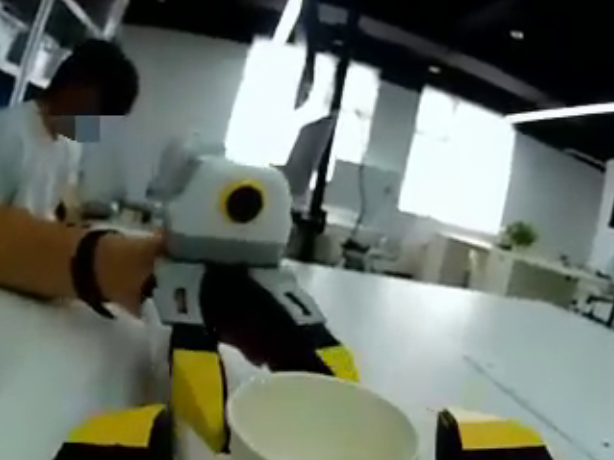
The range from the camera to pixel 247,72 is 193 inches.
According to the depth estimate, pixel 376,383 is 14 inches from the camera.
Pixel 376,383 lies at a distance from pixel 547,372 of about 11 inches.
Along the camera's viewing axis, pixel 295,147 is 47 inches out.
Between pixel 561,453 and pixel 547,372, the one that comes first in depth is pixel 561,453.
